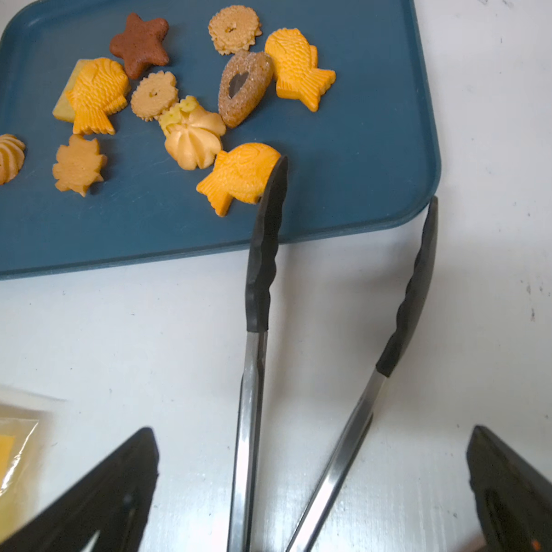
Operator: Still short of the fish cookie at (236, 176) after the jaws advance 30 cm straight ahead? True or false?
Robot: false
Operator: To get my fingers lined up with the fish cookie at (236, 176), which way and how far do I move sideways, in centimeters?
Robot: left 5.0 cm
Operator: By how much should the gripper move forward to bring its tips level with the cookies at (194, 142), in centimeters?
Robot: 17.7 cm
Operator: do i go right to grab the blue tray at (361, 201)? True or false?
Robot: true
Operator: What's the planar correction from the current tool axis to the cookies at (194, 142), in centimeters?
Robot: left 8.4 cm / up 6.6 cm
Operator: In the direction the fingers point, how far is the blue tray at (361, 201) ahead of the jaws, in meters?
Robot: 0.138 m
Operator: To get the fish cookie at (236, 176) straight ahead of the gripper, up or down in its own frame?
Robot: up
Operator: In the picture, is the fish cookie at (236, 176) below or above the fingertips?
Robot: above
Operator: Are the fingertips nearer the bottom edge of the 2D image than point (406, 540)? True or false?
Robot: false
